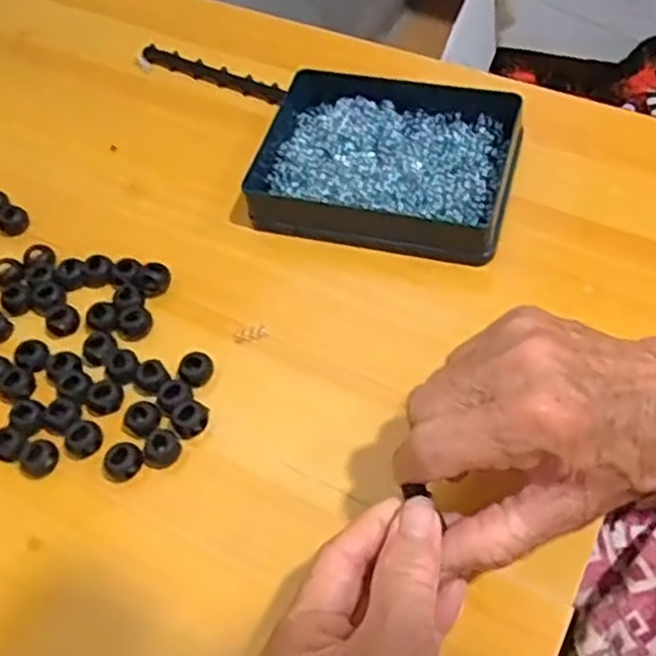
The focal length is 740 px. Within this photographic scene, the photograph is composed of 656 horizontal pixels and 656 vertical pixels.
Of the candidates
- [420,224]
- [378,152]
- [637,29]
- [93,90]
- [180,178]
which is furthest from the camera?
[637,29]

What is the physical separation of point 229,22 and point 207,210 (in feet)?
0.594

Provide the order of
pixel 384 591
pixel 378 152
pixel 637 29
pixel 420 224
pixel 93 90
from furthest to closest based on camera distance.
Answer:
pixel 637 29 → pixel 93 90 → pixel 378 152 → pixel 420 224 → pixel 384 591

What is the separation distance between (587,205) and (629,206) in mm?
25

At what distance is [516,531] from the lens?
277 mm

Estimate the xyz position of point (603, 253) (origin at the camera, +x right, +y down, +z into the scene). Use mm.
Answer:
(153, -41, 400)

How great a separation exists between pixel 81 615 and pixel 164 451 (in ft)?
0.260

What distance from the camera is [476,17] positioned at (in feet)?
3.248

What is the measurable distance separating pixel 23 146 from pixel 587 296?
0.380 m

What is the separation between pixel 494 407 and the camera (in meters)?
0.263

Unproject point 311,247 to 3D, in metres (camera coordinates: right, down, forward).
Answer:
(-0.009, -0.047, 0.434)

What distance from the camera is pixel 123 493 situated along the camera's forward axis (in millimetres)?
375

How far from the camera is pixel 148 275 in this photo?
0.424 meters

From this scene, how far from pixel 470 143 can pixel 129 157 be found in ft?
0.731

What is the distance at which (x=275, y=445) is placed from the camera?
1.224ft

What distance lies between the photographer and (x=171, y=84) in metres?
0.529

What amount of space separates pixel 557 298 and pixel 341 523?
165 millimetres

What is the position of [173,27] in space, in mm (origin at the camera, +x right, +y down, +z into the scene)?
(-114, -225, 561)

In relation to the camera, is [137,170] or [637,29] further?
[637,29]

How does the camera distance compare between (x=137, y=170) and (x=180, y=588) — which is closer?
(x=180, y=588)

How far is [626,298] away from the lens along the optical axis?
0.384 m

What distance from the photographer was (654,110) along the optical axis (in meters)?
0.907
